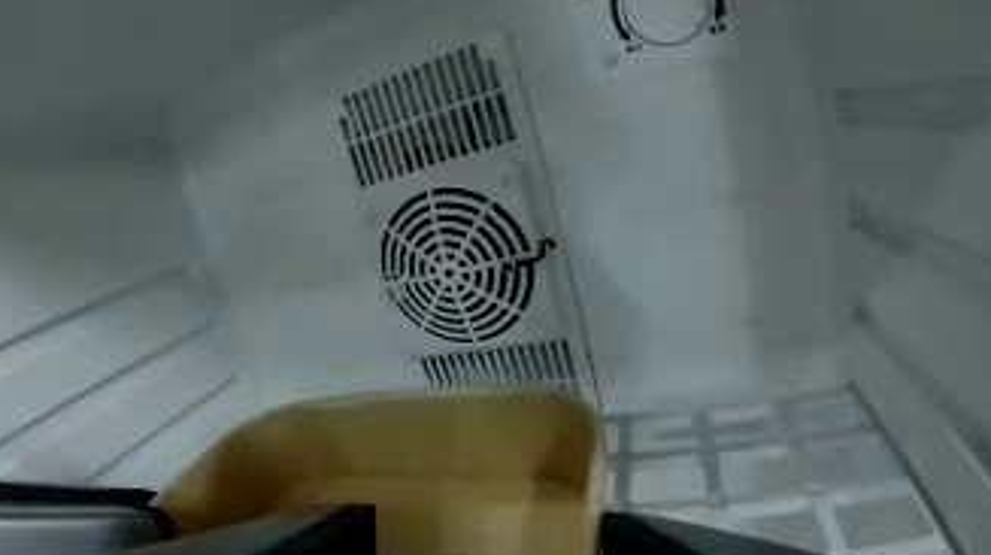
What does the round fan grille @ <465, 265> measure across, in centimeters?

8.1

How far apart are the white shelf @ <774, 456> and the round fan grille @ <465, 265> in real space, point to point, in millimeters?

157

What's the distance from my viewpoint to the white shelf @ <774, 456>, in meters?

0.157

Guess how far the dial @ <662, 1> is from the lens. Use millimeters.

162

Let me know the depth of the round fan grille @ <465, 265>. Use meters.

0.217

